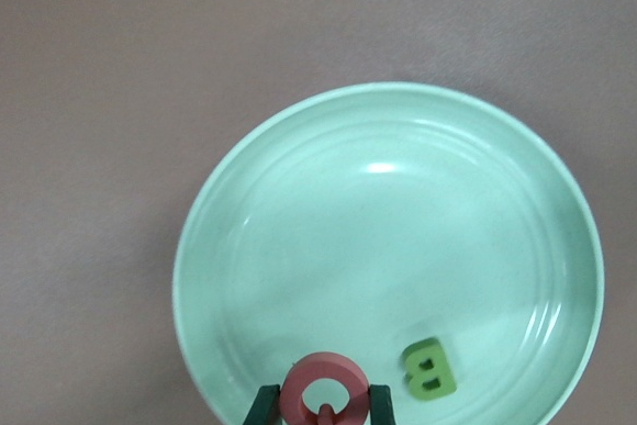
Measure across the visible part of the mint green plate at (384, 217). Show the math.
Actual size ≈ 19.1 cm
Edges: (182, 236), (603, 291)
Size in pixels = √((603 − 182)² + (291 − 236)²) = 425 px
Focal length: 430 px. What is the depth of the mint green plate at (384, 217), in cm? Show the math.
Distance from the camera = focal length × actual size ÷ size in pixels = 430 × 19.1 ÷ 425 = 19.3 cm
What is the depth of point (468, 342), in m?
0.23
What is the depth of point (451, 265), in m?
0.21
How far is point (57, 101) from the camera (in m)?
0.20
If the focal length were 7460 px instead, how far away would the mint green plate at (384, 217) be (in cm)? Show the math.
Distance from the camera = focal length × actual size ÷ size in pixels = 7460 × 19.1 ÷ 425 = 335.3 cm
